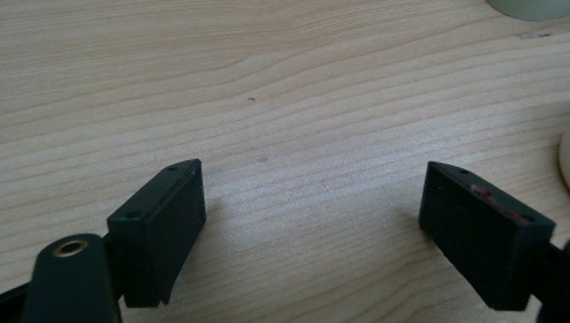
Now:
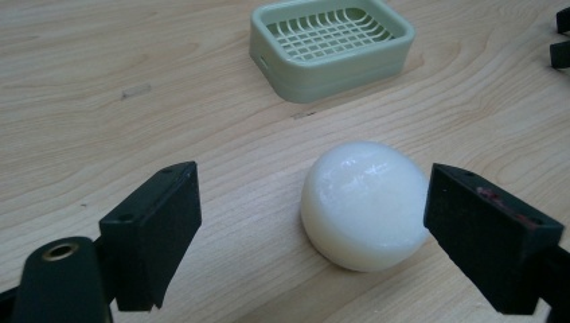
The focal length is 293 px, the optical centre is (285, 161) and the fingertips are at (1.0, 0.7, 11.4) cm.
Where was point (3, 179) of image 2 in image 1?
[163, 56]
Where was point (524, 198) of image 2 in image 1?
out of view
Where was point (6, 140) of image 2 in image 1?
[165, 17]
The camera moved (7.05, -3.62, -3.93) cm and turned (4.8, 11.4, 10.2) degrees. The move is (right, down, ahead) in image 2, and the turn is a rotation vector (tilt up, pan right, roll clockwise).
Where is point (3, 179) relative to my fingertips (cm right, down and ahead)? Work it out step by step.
In image 1: (163, 56)
Lens distortion: small
With the camera's turn undone = (163, 56) rotated by (-4.8, -11.4, -10.2) degrees = (75, 103)
Shift in y = 103 - 179 = -76 px
Pixels from centre = 103 - 161 = -58 px
Depth = (focal length * move down - pixels from centre * move ahead) / shift = (293 * (-3.62) - (-58) * (-3.93)) / (-76) = (-1060.66 - 227.94) / (-76) = -1288.6 / (-76) = 17.0 cm
Right of the camera = (x - centre x) * depth / focal length = (3 - 285) * 17.0 / 293 = -16.4 cm
Down from the camera = (y - centre y) * depth / focal length = (179 - 161) * 17.0 / 293 = 1.0 cm
From the fingertips = (right, down, depth) - fingertips = (-16.4, 1.0, 17.0) - (1.0, 0.7, 11.4) = (-17.4, 0.3, 5.6) cm
Would closing now pinch that exact spot? no
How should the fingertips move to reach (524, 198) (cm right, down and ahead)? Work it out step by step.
In image 1: out of view, so can't triangulate
Estimated depth: about 19.0 cm
Right of the camera: about 15.7 cm
Down from the camera: about 2.4 cm
From the fingertips = (right, down, depth) - fingertips = (15.7, 2.4, 19.0) - (1.0, 0.7, 11.4) = (14.7, 1.7, 7.6) cm
Would closing now pinch that exact spot? no
